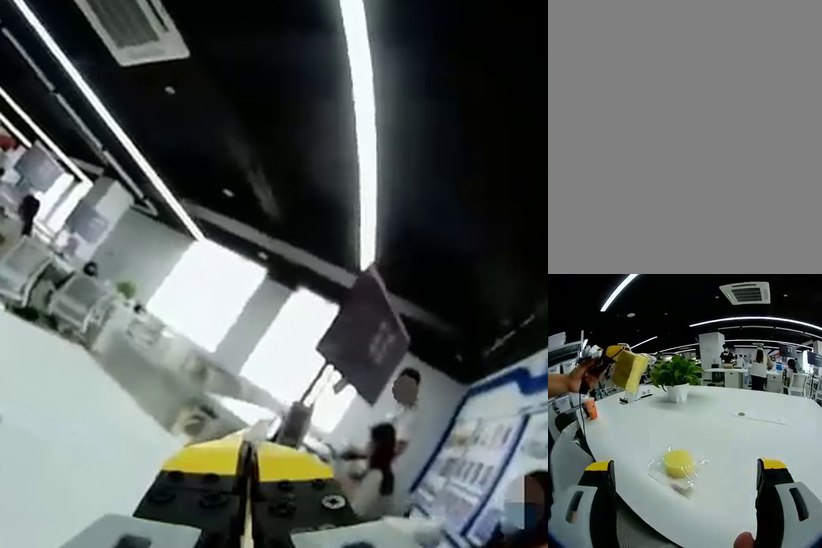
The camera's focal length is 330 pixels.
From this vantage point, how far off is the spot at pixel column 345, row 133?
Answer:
2.2 m
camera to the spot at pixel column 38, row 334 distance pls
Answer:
0.9 m
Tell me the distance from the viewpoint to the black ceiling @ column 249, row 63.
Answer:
2.0 m
